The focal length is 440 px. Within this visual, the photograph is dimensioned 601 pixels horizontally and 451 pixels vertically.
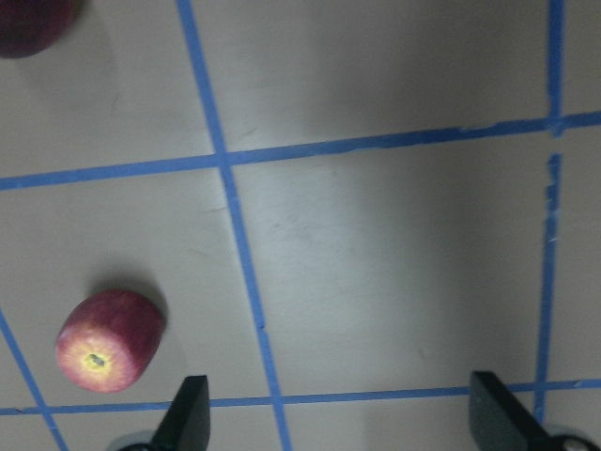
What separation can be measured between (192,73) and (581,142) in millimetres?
277

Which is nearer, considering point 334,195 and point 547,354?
point 334,195

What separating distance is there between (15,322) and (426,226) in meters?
0.374

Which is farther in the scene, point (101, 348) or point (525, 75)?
point (101, 348)

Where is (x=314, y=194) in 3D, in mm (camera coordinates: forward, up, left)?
(332, 25, -8)

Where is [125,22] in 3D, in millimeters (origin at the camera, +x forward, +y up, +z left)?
(293, 138, 120)

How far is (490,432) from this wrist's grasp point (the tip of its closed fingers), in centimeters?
5.3

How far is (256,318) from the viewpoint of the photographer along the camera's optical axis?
38.0 cm

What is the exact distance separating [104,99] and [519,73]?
288mm

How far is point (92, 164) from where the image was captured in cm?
33.3

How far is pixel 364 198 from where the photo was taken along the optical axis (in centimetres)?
33.1

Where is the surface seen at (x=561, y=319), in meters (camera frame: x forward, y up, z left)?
(0.361, -0.077, -0.214)

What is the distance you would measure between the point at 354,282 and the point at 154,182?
178 millimetres

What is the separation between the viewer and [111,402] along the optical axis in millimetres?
429

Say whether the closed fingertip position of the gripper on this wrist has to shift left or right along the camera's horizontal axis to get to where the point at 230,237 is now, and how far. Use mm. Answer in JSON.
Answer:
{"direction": "left", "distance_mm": 71}

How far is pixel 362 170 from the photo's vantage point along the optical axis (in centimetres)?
32.2

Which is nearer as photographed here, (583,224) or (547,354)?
(583,224)

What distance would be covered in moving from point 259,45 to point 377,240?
167 mm

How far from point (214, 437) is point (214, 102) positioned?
328 mm

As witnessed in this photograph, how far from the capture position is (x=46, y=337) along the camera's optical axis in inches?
15.82

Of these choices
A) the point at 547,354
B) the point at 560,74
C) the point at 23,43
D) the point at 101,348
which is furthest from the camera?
the point at 547,354

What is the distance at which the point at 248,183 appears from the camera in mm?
332

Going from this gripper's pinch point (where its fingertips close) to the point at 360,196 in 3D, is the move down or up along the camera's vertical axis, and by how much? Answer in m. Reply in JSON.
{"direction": "up", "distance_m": 0.081}

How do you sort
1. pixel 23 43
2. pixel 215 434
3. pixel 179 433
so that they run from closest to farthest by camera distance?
pixel 179 433 → pixel 23 43 → pixel 215 434

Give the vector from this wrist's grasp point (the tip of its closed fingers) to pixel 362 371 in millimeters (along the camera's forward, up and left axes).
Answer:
(235, -73, -42)

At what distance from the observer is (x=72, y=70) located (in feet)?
1.006

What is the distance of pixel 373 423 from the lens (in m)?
0.418
